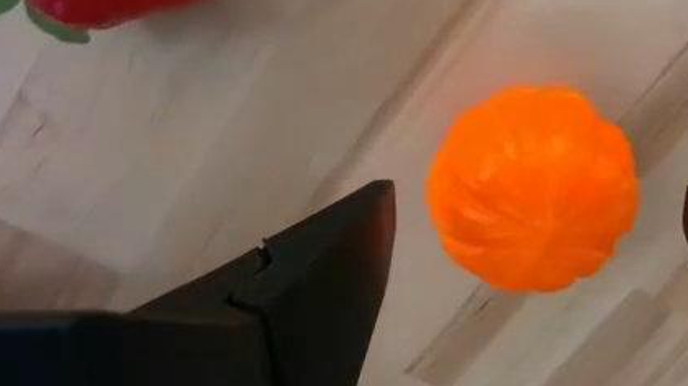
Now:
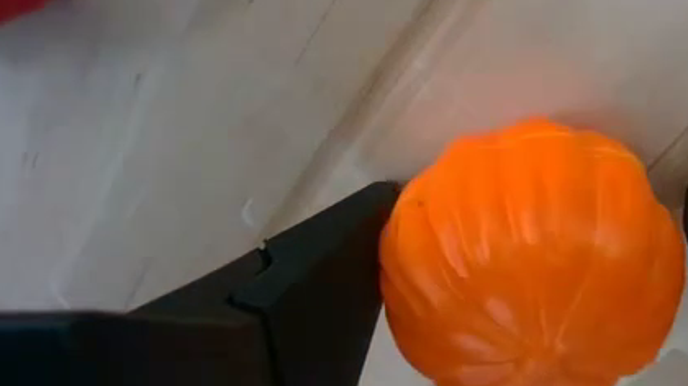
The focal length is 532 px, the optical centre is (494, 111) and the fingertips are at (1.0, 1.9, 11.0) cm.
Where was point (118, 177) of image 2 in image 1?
[222, 136]
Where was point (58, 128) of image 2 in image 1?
[187, 96]
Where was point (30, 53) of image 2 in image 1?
[183, 38]
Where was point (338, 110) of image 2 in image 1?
[391, 87]
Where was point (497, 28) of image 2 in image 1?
[508, 27]
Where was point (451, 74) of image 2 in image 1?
[474, 60]
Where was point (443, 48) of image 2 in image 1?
[470, 40]
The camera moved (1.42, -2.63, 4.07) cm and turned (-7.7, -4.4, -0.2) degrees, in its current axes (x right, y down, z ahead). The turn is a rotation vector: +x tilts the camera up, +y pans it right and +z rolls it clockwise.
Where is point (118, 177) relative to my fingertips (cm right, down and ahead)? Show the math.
In image 1: (222, 136)
Lens distortion: small
With the camera's turn undone = (222, 136) rotated by (7.7, 4.4, 0.2) degrees = (271, 64)
Disparity in x = 271 − 118 = 153 px
Pixels from centre = 271 − 494 = -223 px
Depth = (focal length × move right − pixels from centre × move ahead) / disparity = (532 × 1.42 − (-223) × 4.07) / 153 = (755.44 − (-907.61)) / 153 = 1663.05 / 153 = 10.9 cm
Right of the camera = (x − centre x) × depth / focal length = (118 − 494) × 10.9 / 532 = -7.7 cm
Down from the camera = (y − centre y) × depth / focal length = (177 − 111) × 10.9 / 532 = 1.4 cm
Offset = (right, down, depth) − fingertips = (-7.7, 1.4, 10.9) − (1.0, 1.9, 11.0) = (-8.7, -0.5, -0.1) cm
Is that point where the fingertips would close? no
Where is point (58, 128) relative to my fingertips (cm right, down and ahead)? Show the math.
In image 1: (187, 96)
Lens distortion: small
With the camera's turn undone = (187, 96) rotated by (7.7, 4.4, 0.2) degrees = (236, 25)
Disparity in x = 236 − 58 = 178 px
Pixels from centre = 236 − 494 = -258 px
Depth = (focal length × move right − pixels from centre × move ahead) / disparity = (532 × 1.42 − (-258) × 4.07) / 178 = (755.44 − (-1050.06)) / 178 = 1805.5 / 178 = 10.1 cm
Right of the camera = (x − centre x) × depth / focal length = (58 − 494) × 10.1 / 532 = -8.3 cm
Down from the camera = (y − centre y) × depth / focal length = (128 − 111) × 10.1 / 532 = 0.3 cm
Offset = (right, down, depth) − fingertips = (-8.3, 0.3, 10.1) − (1.0, 1.9, 11.0) = (-9.3, -1.6, -0.9) cm
Is that point where the fingertips would close? no
